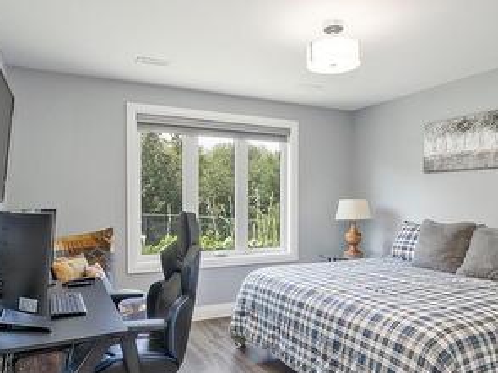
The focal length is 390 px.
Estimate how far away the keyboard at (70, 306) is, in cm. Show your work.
Opposite edges: (49, 305), (86, 305)
Actual size ≈ 17.0 cm
Apparent size = 86 - 49 = 37 px
Depth = focal length * actual size / apparent size = 390 * 17.0 / 37 = 179.2 cm
